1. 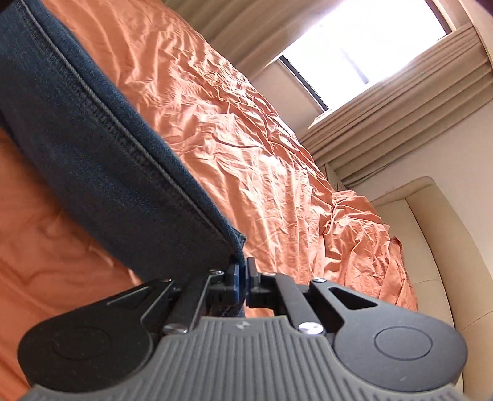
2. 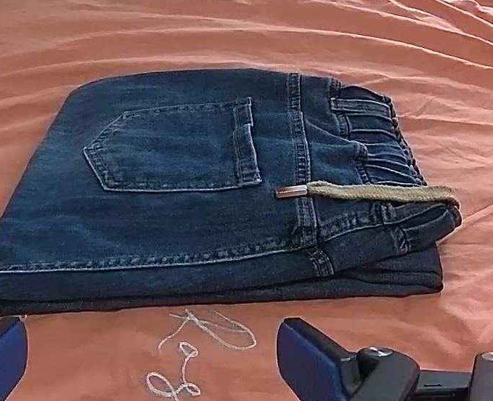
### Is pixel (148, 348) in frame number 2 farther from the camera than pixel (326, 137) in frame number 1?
no

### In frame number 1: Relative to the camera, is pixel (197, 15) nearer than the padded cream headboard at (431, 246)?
no

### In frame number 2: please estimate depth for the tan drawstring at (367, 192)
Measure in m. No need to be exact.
0.38 metres

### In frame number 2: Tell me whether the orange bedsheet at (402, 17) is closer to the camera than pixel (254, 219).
no

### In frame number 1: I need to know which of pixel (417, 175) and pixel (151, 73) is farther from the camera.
pixel (417, 175)

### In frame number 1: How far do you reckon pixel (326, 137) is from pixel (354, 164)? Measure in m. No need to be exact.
0.37 metres

